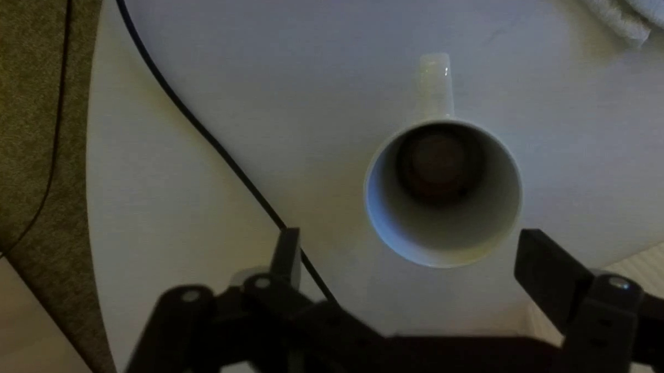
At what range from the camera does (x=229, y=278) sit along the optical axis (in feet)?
1.281

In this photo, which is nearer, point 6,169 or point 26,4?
point 26,4

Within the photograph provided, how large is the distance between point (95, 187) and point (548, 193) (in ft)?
1.339

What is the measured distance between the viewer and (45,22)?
1.213 meters

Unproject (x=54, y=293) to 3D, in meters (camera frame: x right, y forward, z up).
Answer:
(-1.028, 1.500, -0.397)

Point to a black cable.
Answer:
(210,138)

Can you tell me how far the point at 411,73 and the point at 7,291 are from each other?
65.83 inches

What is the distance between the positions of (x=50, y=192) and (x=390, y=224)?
1517mm

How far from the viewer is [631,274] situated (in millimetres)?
275

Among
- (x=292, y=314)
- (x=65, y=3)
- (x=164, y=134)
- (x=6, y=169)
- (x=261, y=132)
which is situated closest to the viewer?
(x=292, y=314)

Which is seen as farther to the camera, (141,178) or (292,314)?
(141,178)

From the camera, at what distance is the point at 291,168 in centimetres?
34.3

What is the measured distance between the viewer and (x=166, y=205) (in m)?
0.386

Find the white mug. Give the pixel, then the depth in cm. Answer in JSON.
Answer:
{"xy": [447, 230], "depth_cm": 25.3}

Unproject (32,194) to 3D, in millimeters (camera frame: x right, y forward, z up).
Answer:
(-1037, 1401, -29)

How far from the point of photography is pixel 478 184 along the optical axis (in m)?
0.279

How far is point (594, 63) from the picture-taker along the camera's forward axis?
26.9 cm

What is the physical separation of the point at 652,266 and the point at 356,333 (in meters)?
0.279

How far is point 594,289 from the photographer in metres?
0.112
